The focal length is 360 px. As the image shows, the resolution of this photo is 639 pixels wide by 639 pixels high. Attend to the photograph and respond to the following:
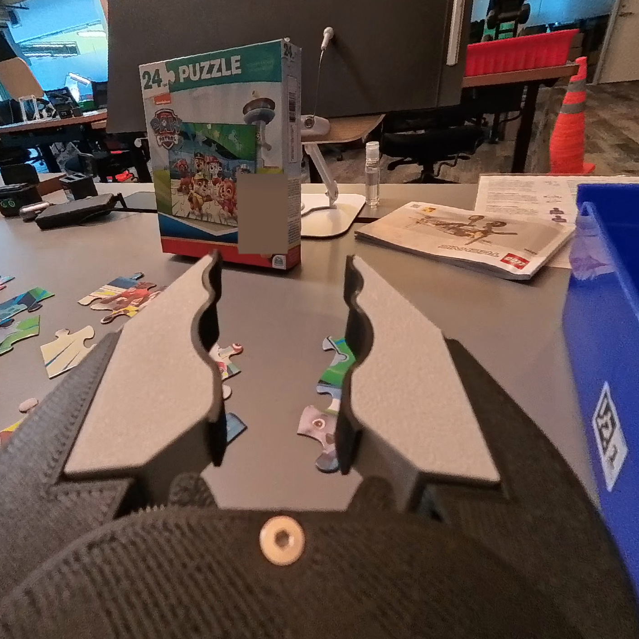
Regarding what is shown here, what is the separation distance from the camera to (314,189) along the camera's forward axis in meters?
0.640

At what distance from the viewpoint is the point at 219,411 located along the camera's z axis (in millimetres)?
74

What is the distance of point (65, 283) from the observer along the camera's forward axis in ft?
1.372

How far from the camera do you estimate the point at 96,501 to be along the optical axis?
57mm

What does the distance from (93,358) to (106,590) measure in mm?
50

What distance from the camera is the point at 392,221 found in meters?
0.474

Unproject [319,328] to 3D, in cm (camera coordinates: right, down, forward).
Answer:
(-0.2, 0.5, 31.5)

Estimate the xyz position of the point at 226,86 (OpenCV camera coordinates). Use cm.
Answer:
(-9.2, -22.9, 32.9)

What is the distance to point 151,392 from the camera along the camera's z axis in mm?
74

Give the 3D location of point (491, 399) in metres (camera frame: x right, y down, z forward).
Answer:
(0.034, 0.016, 0.081)

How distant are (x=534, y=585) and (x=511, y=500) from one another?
0.038ft

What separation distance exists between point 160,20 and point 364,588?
0.583 metres

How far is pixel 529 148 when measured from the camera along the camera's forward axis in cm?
189.1

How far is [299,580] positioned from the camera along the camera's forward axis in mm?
49

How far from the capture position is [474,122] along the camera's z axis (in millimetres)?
2154
